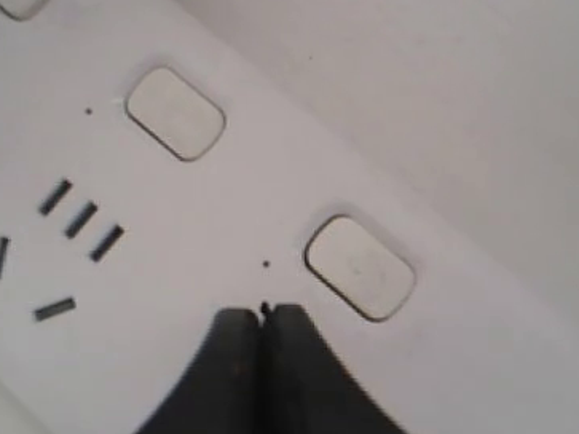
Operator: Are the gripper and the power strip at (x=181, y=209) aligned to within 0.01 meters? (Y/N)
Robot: N
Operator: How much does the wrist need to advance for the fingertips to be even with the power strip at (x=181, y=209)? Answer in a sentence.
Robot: Only counting the approach direction, the power strip at (x=181, y=209) is forward of the fingertip plane by 0.032 meters.
